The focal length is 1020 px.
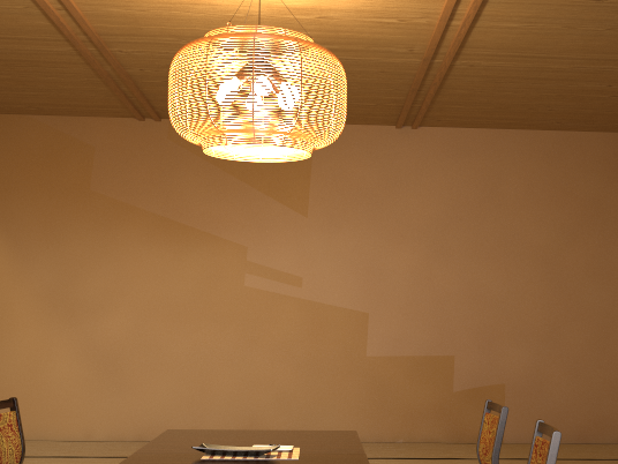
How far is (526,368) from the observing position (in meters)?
7.97

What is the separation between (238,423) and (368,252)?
1.68 m

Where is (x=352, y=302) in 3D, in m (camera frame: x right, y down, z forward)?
(0.34, 0.56, 8.03)

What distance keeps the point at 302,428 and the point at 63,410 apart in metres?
1.84

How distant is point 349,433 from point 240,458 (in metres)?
1.15

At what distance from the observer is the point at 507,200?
8093mm

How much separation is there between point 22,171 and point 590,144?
4454 millimetres

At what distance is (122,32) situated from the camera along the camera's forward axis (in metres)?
5.83

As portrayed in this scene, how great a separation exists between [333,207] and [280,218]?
0.43 meters

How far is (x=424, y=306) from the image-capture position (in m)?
8.02

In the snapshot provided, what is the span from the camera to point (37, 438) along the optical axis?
7.95 metres

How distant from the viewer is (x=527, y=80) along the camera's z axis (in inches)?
258

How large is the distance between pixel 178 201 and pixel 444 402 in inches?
103

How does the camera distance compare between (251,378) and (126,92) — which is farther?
(251,378)

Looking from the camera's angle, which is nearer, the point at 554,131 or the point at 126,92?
the point at 126,92

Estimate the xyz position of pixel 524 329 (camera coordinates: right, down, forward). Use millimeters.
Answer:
(1709, 771, 8002)

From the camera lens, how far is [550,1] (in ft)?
16.4

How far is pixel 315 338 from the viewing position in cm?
800

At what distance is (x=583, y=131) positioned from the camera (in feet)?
26.6

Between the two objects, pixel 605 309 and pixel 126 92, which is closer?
pixel 126 92

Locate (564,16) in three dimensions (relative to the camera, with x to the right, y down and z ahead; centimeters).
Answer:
(130, -109, 522)
